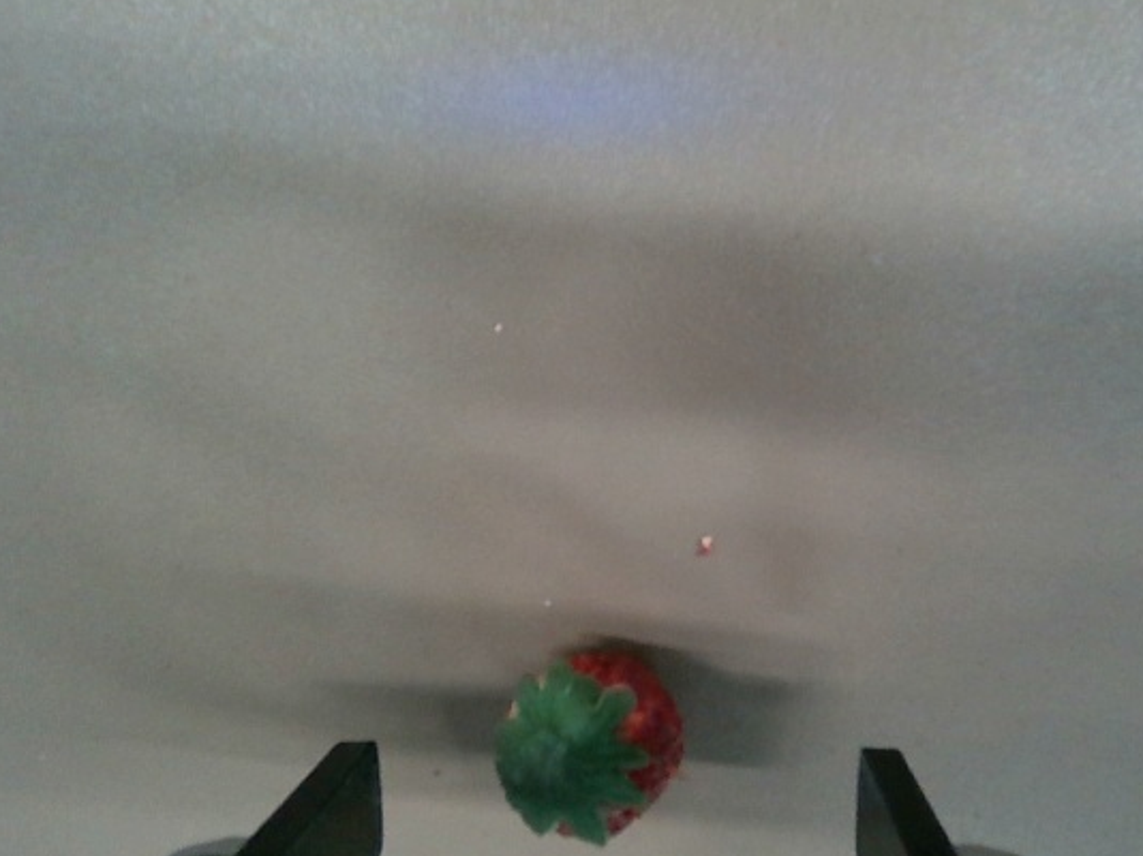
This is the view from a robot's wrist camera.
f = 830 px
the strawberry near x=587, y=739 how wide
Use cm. I'd say 3.2 centimeters.
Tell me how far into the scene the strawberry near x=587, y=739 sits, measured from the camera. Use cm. Around 13.6 centimeters.
